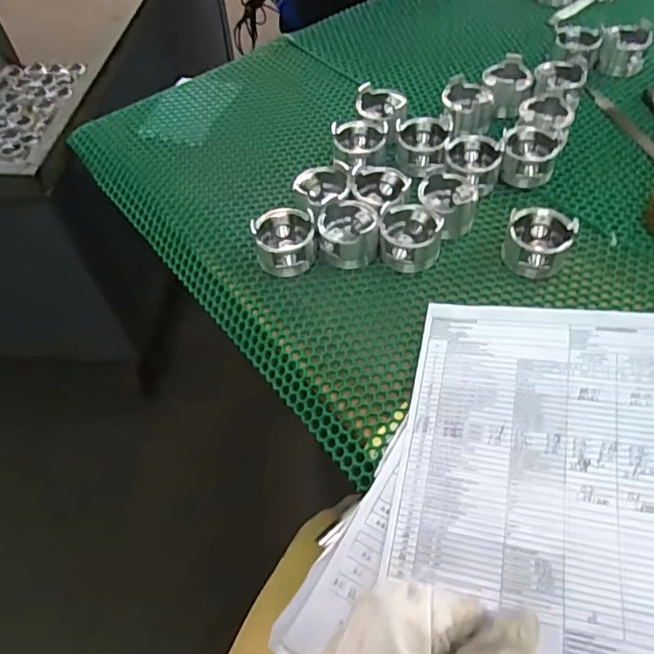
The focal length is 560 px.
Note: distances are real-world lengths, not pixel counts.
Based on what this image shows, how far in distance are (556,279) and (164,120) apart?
0.560 meters

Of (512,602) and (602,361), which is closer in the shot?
(512,602)

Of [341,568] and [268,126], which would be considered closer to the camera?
[341,568]

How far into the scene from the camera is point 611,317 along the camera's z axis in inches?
19.14

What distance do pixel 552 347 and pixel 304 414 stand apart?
22.9 cm

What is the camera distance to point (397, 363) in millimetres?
532

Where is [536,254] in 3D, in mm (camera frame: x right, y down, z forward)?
(209, -73, 562)

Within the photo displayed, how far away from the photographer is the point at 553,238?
1.935ft

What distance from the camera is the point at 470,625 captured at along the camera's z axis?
26.8 centimetres

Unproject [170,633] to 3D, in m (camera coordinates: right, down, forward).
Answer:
(-0.224, 0.440, 0.805)

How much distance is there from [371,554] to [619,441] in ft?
0.695

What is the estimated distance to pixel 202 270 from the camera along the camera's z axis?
0.627 meters

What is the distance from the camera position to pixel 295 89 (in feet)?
2.677

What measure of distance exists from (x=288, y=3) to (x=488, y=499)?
44.43 inches

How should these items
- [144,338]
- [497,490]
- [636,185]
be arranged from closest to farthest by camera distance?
[497,490]
[636,185]
[144,338]

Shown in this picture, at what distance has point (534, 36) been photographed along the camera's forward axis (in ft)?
2.779

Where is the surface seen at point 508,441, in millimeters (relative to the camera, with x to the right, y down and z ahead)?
(148, 93, 457)

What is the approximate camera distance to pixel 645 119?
71.6cm

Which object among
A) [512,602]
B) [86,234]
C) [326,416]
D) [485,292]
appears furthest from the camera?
[86,234]

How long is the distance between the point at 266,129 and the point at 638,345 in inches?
21.01

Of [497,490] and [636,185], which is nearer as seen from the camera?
[497,490]

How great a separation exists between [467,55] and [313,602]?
0.773 metres

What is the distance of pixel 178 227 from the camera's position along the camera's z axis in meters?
0.663
